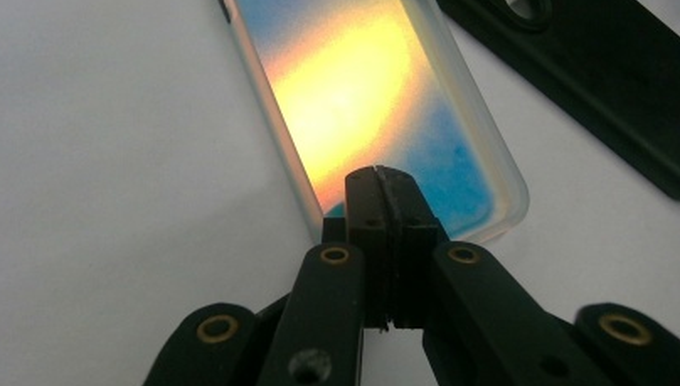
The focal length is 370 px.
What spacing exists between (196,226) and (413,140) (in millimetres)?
70

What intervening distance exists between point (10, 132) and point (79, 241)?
0.114 feet

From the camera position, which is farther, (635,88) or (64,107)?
(635,88)

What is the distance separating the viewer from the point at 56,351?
0.09 m

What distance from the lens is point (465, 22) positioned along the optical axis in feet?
0.47

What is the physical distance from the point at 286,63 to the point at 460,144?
0.219ft

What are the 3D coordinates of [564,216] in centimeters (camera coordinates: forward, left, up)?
(13.6, -8.4, -0.9)

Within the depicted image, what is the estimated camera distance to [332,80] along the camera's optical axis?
123 millimetres

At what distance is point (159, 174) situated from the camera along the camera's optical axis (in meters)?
0.10

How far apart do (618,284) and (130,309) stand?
0.16 m

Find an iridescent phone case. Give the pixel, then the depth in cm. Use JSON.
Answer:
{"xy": [361, 85], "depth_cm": 12.6}

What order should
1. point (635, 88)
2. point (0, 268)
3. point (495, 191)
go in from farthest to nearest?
point (635, 88) → point (495, 191) → point (0, 268)

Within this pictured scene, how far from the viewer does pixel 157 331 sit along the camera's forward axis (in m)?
0.09

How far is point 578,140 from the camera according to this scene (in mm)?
148

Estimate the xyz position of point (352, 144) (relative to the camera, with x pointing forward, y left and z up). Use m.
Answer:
(0.110, -0.004, 0.015)

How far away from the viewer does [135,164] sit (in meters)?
0.10

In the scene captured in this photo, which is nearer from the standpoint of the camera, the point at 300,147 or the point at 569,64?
the point at 300,147

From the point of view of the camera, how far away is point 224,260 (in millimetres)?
100
